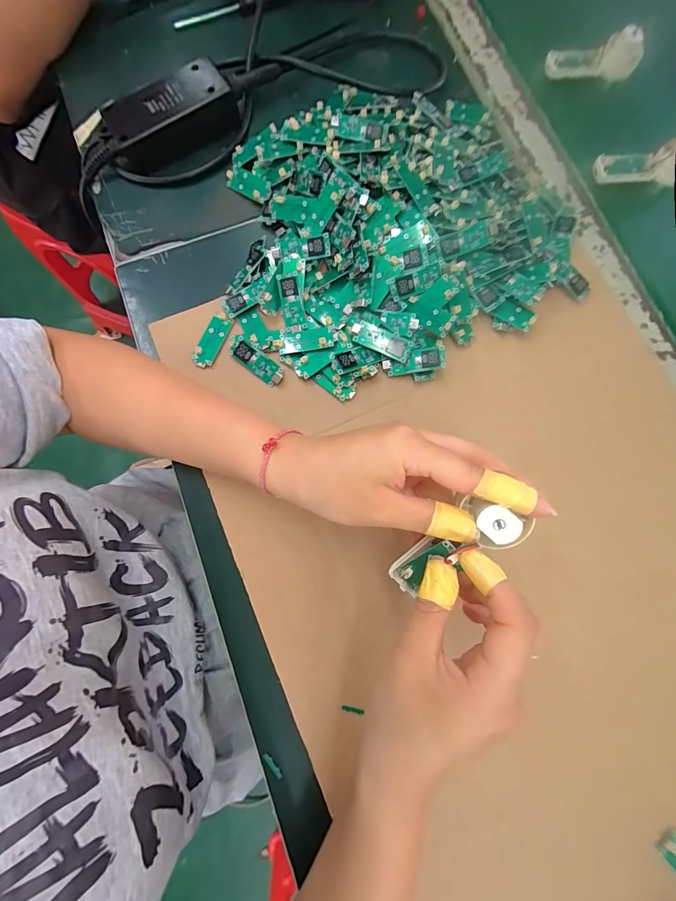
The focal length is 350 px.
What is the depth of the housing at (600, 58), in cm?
35.2
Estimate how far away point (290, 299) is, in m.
0.298
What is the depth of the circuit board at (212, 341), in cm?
30.3
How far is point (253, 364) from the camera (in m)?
0.294
